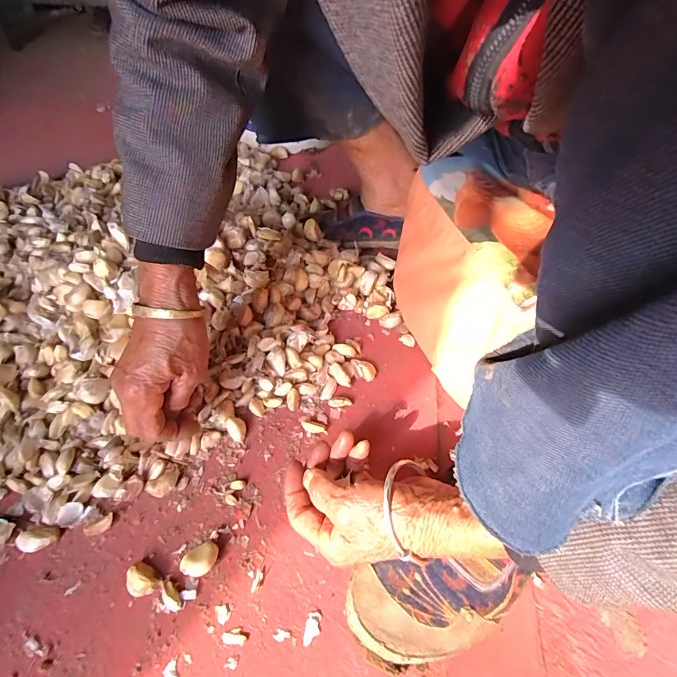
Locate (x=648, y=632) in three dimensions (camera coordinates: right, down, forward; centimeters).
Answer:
(22.6, 21.4, 29.7)

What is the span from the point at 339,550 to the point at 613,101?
0.28 meters

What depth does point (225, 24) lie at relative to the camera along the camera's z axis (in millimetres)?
270

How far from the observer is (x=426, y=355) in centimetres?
44.7

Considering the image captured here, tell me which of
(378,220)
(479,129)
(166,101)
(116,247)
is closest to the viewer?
(479,129)

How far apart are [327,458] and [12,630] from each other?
0.856ft

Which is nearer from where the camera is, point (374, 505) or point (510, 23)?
point (510, 23)

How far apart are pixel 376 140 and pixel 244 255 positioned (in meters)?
0.20

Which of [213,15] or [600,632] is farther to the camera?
[600,632]

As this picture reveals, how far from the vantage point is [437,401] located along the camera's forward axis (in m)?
0.42

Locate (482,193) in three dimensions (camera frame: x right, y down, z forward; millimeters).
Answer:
(139, -141, 394)

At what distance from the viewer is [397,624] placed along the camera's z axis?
0.27 m

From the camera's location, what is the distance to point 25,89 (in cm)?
100.9

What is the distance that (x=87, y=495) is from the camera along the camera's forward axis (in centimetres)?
35.8

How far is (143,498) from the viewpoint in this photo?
1.188 ft

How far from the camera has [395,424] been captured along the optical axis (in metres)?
0.41

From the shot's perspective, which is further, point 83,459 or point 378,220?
point 378,220

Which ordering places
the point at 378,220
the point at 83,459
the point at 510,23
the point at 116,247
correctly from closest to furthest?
the point at 510,23 < the point at 83,459 < the point at 116,247 < the point at 378,220

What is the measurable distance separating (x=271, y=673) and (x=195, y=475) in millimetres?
165

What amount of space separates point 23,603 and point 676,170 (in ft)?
1.47

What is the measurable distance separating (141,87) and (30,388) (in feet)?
1.01

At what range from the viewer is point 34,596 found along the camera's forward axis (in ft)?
1.03

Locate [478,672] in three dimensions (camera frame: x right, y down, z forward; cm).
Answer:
(9.5, 22.6, 27.6)
